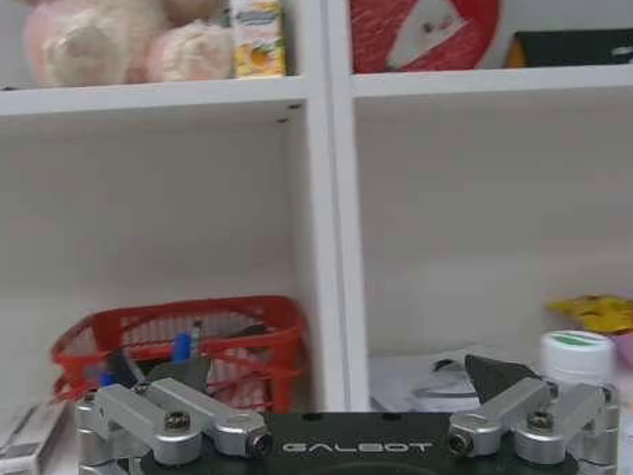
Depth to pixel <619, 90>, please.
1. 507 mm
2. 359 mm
1
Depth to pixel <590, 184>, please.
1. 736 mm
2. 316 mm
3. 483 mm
1
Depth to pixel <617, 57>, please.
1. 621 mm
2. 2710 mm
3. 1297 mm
1
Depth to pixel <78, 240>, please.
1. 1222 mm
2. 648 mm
2
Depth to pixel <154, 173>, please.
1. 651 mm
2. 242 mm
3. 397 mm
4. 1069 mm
1
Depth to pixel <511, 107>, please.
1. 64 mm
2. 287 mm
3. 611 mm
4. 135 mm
3
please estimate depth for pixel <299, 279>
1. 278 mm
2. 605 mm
2
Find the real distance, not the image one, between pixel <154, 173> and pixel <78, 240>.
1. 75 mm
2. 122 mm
2
